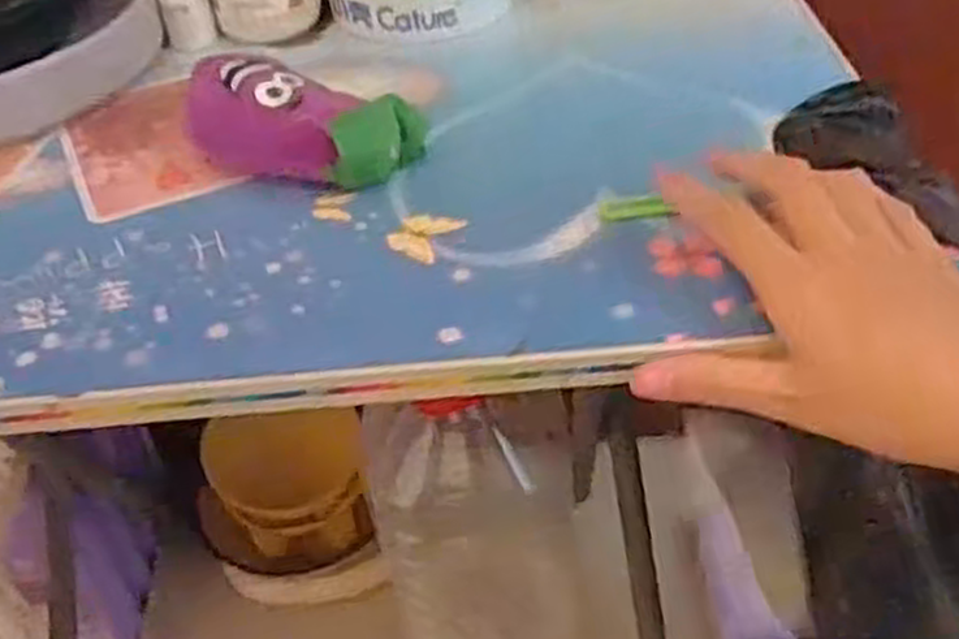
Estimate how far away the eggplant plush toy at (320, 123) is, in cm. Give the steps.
Opposite edges: (184, 109), (426, 138)
Actual size ≈ 11.3 cm
Apparent size = √((426 − 184)² + (138 − 109)²) = 244 px
Focal length ≈ 1010 px
Depth = focal length × actual size ÷ apparent size = 1010 × 11.3 ÷ 244 = 46.8 cm
